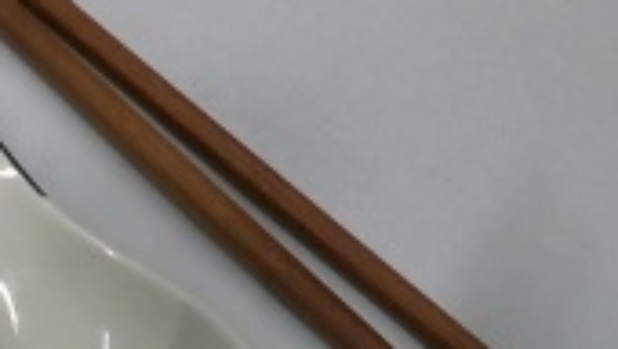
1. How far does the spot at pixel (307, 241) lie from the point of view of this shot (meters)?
0.152 meters.
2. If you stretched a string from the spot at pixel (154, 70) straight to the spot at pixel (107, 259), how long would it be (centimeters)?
4.8 centimeters.
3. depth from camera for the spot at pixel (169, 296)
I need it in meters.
0.134 meters.
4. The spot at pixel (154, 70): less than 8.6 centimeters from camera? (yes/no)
No.
